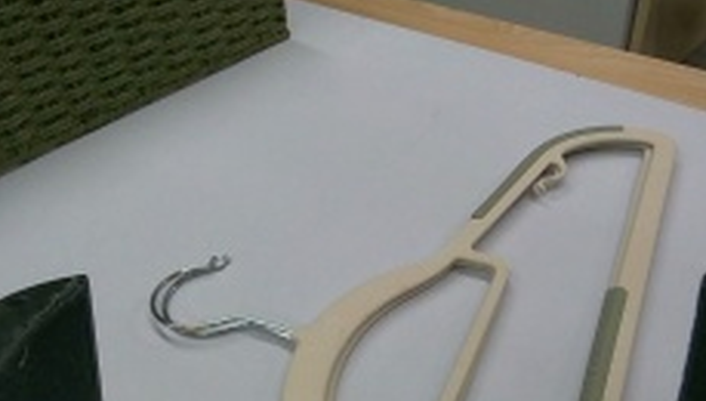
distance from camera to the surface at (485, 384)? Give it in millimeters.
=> 266 millimetres
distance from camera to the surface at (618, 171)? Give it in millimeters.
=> 378 millimetres
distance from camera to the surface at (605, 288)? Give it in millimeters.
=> 306 millimetres
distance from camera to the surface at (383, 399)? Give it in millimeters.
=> 264 millimetres
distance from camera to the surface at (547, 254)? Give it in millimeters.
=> 327 millimetres
